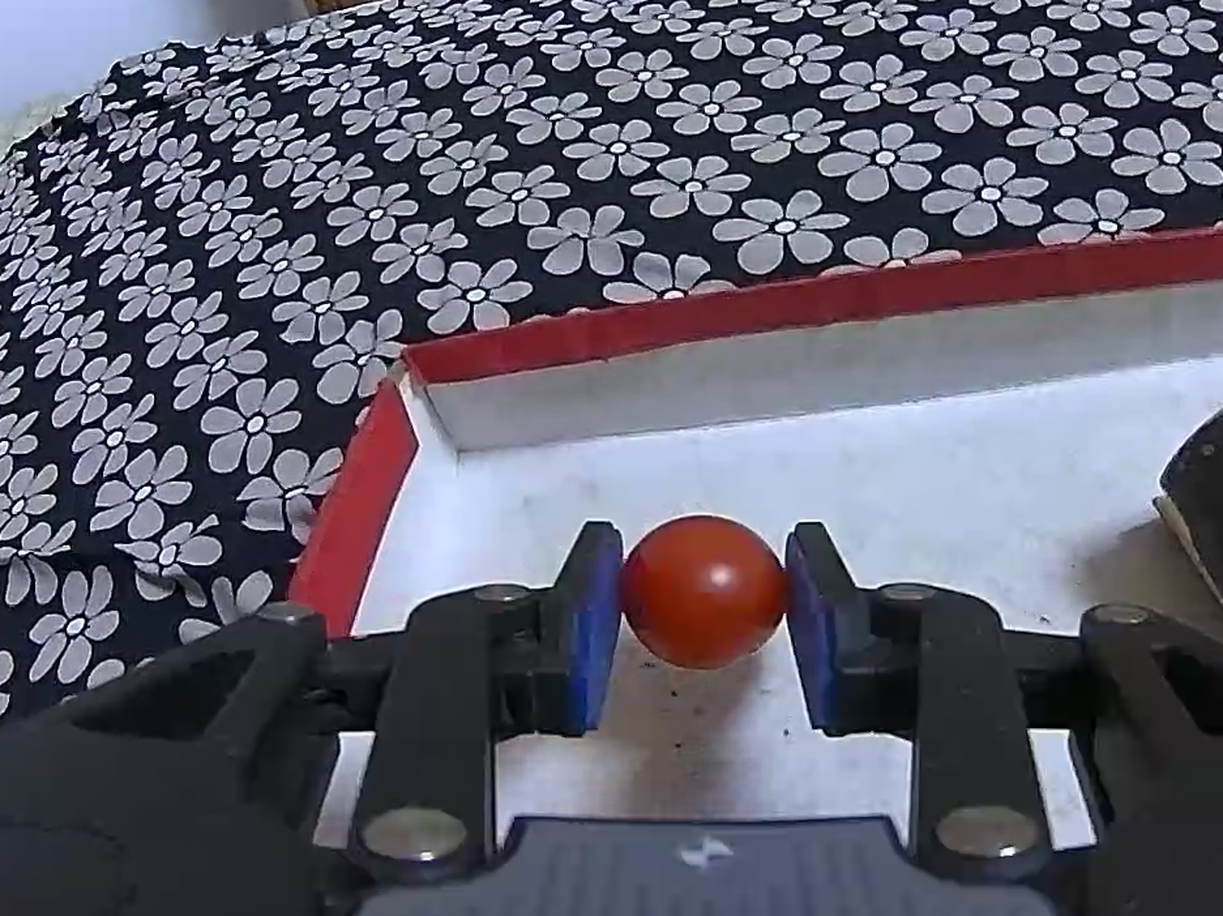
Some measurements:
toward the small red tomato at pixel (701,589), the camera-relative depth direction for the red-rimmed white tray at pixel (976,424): closer
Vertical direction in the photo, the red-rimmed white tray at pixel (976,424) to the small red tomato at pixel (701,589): down.
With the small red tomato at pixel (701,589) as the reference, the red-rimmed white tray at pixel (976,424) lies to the right in the picture.
